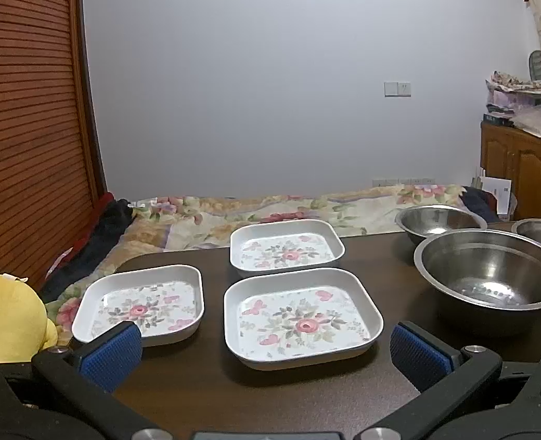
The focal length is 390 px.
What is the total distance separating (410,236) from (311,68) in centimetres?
182.8

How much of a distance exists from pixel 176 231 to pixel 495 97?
1.956m

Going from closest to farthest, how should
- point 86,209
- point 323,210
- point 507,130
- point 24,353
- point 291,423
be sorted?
point 291,423 < point 24,353 < point 86,209 < point 323,210 < point 507,130

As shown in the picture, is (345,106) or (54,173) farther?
(345,106)

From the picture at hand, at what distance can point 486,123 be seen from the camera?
6.742ft

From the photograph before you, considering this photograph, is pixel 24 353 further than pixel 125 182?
No

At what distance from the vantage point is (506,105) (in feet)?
6.105

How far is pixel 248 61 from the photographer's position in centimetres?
206.6

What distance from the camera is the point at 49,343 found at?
26.70 inches

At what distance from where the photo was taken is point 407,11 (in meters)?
1.941

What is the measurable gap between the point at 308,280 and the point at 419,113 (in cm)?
204.3

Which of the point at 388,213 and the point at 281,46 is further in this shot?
the point at 281,46

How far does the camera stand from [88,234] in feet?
3.958

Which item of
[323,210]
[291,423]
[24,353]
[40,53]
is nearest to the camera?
[291,423]

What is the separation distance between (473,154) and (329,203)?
4.269 feet

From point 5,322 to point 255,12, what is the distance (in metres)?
1.992

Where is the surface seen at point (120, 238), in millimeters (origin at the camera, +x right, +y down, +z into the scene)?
(-495, 59, 1209)

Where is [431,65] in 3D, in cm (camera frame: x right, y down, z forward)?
(95.8, -92.9, 203.9)

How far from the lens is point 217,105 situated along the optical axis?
215.0cm

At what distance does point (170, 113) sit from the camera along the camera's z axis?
2165 mm

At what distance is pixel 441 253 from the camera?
40.3cm

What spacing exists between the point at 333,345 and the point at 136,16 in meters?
2.271

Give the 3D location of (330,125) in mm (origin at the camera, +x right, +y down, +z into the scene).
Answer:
(345, -548, 2185)
